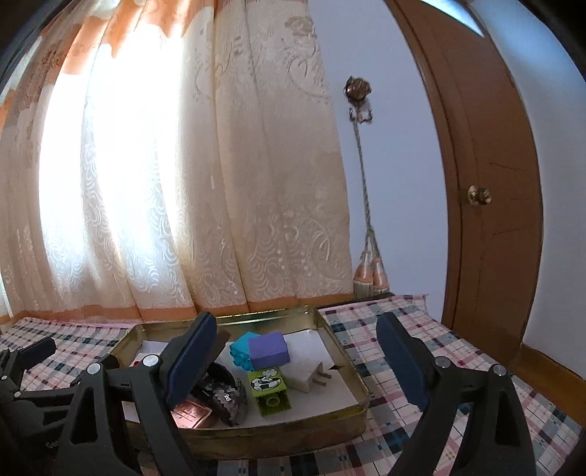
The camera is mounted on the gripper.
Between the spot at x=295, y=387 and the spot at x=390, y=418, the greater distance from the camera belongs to the spot at x=295, y=387.
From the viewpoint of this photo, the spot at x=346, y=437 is 13.7 centimetres away.
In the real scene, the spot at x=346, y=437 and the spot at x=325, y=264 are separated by 30.4 centimetres, point to point.
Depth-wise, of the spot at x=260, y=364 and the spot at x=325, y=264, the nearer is the spot at x=260, y=364.
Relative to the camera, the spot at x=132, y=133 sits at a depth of 29.7 centimetres.
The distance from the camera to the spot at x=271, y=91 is 31.6 centimetres.
